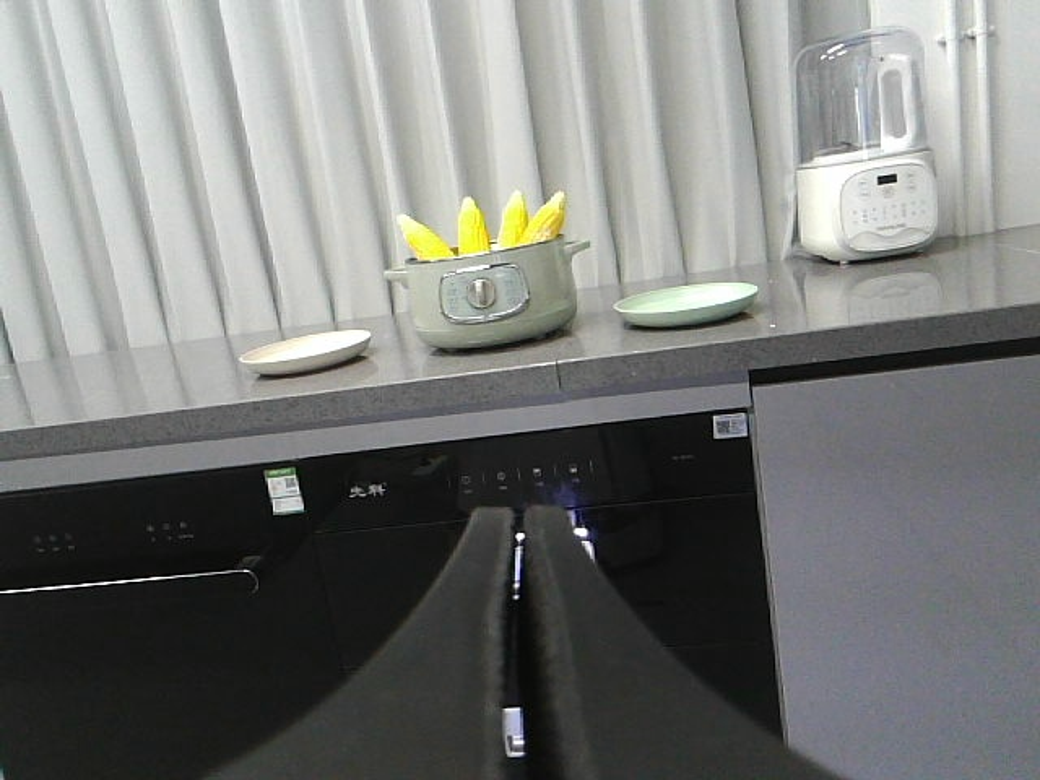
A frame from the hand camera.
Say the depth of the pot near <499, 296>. 42.4 inches
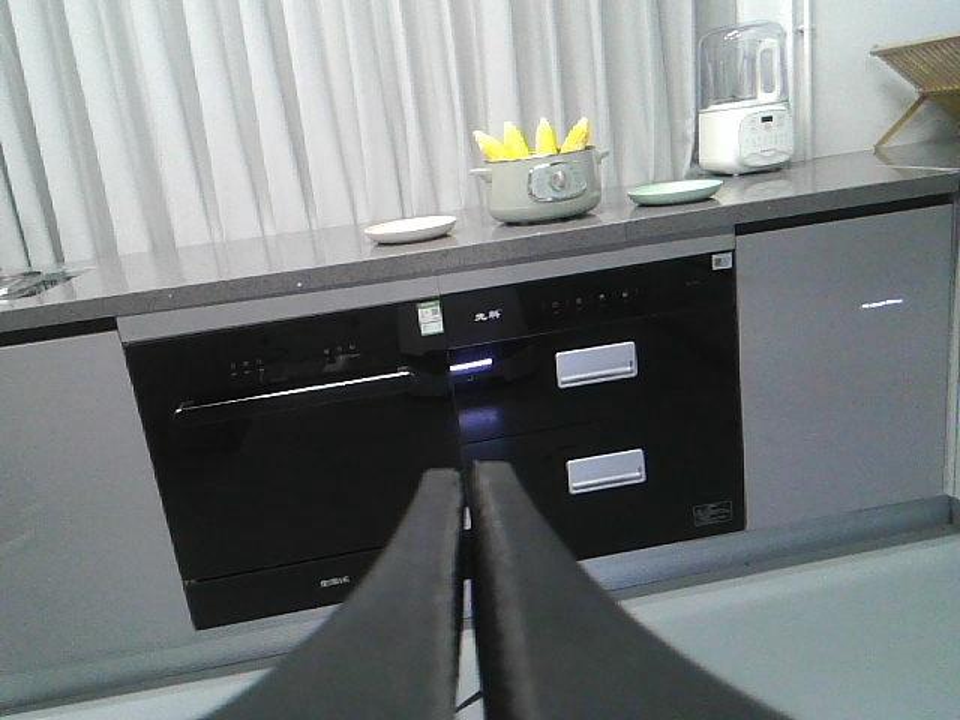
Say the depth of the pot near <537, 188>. 58.6 inches
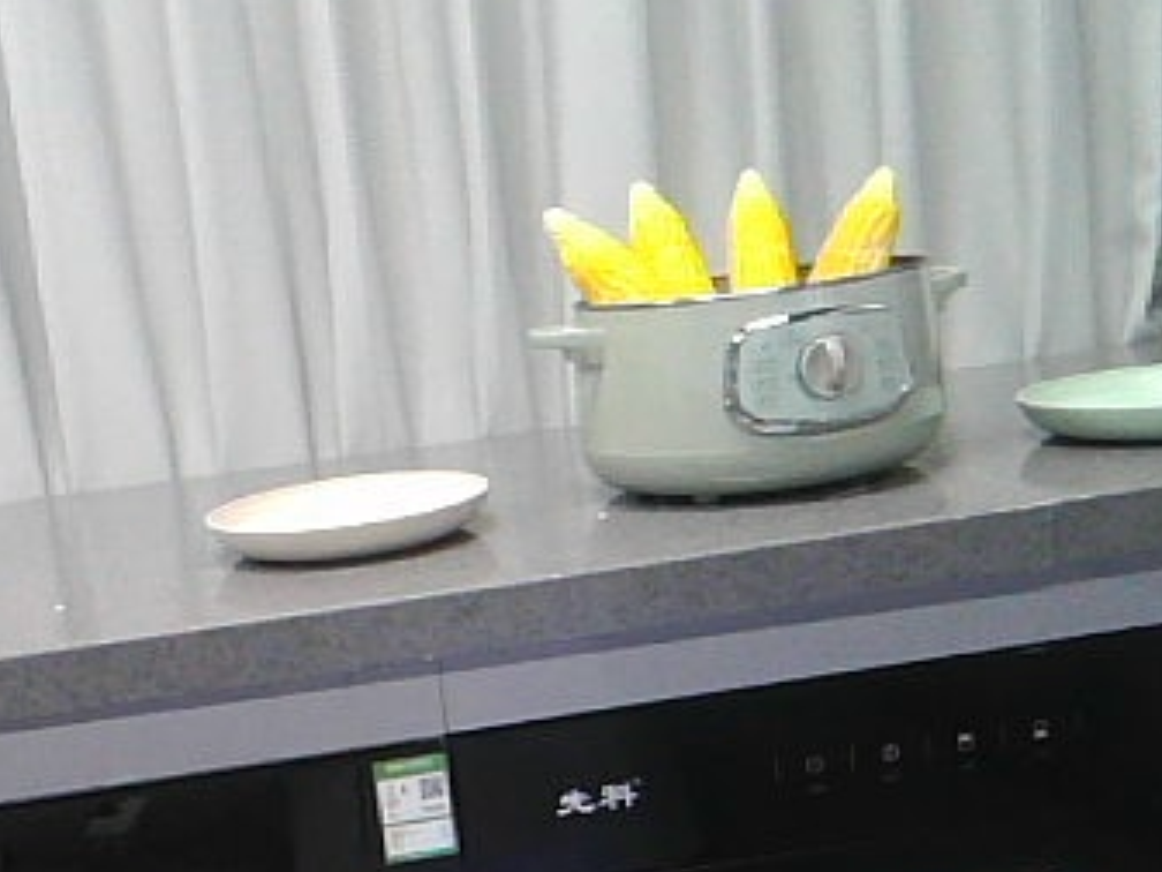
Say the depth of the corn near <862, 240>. 46.8 inches
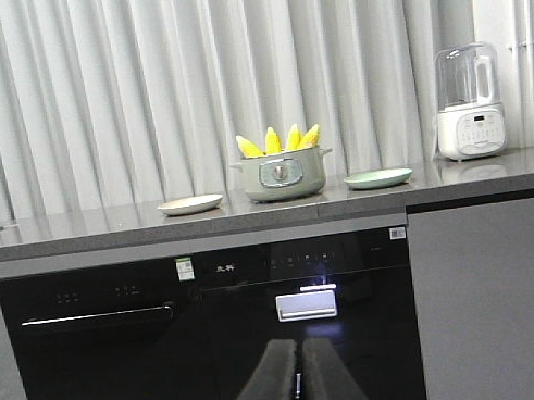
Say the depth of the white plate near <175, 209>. 62.0 inches
